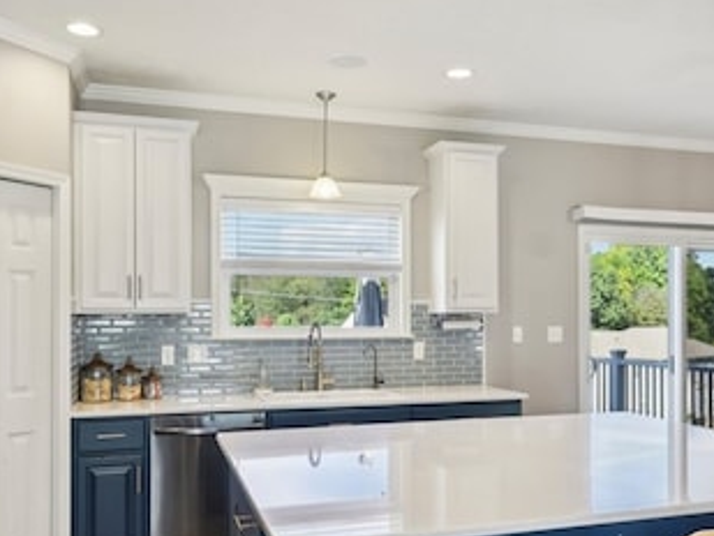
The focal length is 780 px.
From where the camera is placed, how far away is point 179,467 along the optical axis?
4086mm

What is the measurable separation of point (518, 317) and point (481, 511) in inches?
143

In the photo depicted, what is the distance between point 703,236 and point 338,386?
3063 millimetres

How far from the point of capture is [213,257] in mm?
4789

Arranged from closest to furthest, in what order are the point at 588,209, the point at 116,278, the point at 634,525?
1. the point at 634,525
2. the point at 116,278
3. the point at 588,209

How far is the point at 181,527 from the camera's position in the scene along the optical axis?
4.10 meters

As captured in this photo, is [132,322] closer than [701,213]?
Yes

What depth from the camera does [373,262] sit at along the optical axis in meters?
5.03

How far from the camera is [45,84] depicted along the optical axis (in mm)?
3903

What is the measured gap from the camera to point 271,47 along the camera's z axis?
3.96 m

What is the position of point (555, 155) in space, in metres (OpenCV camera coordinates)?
(1.40, -0.78, 5.45)

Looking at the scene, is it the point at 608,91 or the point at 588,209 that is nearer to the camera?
the point at 608,91

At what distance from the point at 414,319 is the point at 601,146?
6.23 feet

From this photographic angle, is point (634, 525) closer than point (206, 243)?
Yes

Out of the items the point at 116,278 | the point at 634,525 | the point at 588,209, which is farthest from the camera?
the point at 588,209

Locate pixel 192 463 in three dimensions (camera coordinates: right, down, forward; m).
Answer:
(-0.85, 1.02, 4.10)

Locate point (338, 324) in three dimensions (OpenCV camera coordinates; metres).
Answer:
(-0.11, 0.37, 5.00)

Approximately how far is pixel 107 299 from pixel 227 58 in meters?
1.43

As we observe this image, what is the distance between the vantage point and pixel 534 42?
379cm

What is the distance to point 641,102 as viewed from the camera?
4.76 meters

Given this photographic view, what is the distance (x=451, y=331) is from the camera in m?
5.14

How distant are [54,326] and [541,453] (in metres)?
2.51

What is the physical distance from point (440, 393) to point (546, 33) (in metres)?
2.16
